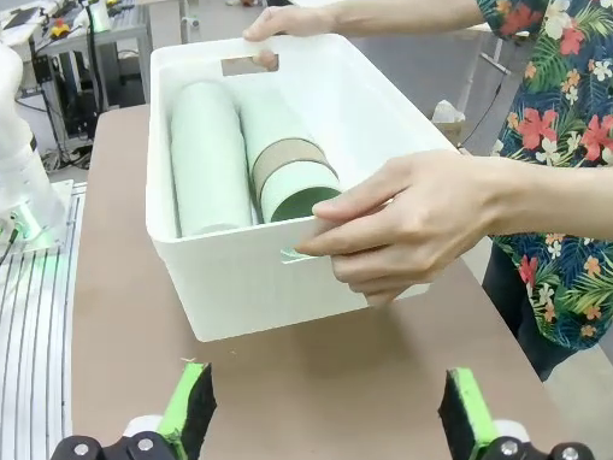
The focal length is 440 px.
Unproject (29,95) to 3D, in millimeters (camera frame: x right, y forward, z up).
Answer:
(-1668, 2138, 825)

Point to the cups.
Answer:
[207,155]

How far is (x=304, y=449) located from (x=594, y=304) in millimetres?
468

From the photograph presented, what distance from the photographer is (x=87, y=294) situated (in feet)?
1.914

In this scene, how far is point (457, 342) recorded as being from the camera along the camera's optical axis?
0.553m

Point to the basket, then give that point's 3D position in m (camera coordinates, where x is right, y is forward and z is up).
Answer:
[240, 289], at (-0.058, 0.371, -0.052)

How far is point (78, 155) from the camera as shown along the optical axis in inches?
92.13

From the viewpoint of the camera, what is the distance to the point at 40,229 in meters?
0.840

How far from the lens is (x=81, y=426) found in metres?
0.437

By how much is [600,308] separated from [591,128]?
0.902ft

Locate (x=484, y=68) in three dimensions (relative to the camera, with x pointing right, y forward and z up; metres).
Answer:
(1.796, 3.878, 1.639)

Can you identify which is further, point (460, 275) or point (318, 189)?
point (460, 275)

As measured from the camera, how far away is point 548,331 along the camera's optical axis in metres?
0.622

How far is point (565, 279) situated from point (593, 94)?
278mm

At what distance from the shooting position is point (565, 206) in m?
0.282

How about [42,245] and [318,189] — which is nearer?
[318,189]

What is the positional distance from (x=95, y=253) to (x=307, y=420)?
0.430 m

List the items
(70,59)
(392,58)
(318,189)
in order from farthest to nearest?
(392,58) → (70,59) → (318,189)

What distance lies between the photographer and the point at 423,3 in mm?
588
